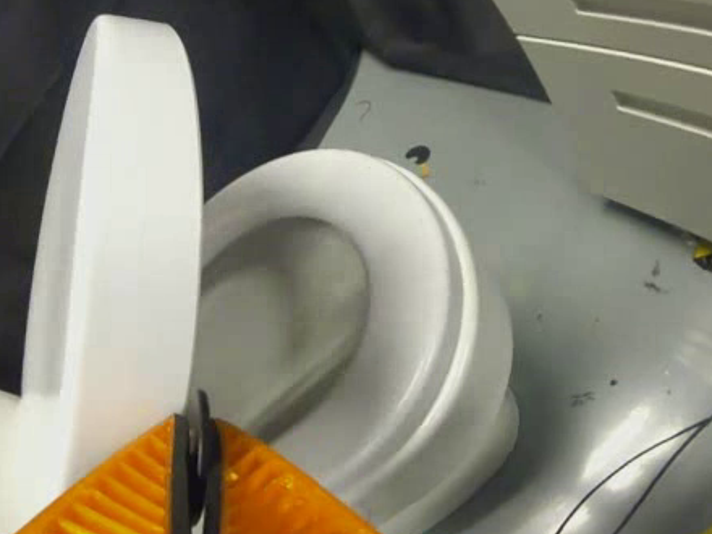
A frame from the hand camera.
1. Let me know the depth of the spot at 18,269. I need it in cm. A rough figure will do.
Maybe 99 cm.
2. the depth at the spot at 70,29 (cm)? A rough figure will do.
About 83 cm from the camera.
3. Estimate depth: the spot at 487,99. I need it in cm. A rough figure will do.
The camera is 98 cm from the spot at 487,99.
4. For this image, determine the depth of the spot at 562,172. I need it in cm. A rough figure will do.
Close to 81 cm.
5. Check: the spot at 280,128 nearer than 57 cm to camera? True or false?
false
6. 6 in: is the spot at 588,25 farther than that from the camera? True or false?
true
